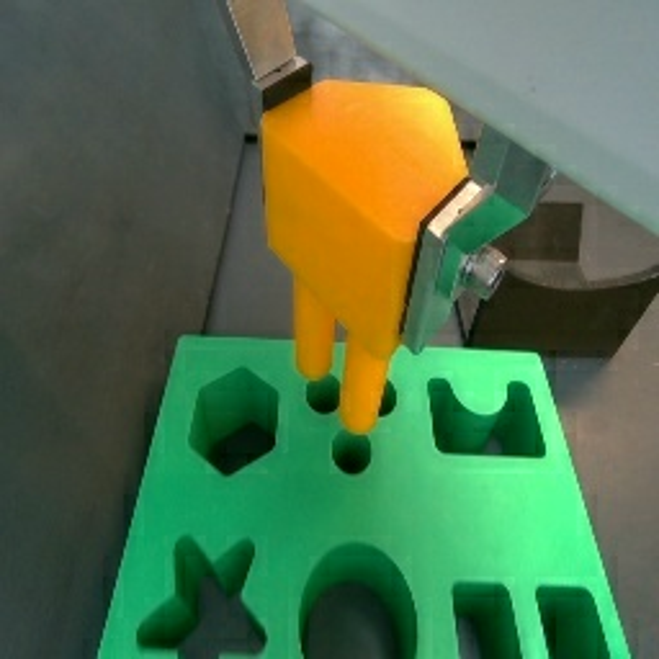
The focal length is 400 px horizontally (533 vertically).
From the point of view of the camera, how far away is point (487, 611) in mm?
201

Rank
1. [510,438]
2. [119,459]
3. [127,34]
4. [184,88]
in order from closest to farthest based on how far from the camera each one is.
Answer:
[119,459] < [510,438] < [127,34] < [184,88]

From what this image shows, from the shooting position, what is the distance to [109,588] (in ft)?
0.688

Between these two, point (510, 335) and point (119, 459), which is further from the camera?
point (510, 335)

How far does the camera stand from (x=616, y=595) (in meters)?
0.232

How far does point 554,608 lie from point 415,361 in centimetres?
11.9

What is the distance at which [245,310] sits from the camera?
33.5cm

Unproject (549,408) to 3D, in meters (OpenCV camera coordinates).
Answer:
(0.133, 0.033, 0.234)

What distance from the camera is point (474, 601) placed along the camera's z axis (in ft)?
0.658

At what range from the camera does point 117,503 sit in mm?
226

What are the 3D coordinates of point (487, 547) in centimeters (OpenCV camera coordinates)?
(8.1, 7.9, 19.5)

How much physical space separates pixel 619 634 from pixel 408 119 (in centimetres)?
19.0

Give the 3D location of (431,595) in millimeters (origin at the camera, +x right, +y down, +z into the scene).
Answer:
(50, 91, 184)

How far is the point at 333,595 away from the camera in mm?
227

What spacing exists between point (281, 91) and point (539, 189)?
0.084m

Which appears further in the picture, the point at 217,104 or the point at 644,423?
the point at 217,104

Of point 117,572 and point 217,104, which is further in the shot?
point 217,104

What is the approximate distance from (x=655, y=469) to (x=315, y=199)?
0.287 metres

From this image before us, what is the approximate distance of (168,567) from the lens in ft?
0.617

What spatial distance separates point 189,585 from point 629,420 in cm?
30.7

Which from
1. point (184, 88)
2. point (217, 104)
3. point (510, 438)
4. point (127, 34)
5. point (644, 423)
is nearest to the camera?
point (510, 438)

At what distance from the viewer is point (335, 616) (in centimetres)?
22.2

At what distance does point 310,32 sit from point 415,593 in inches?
17.01
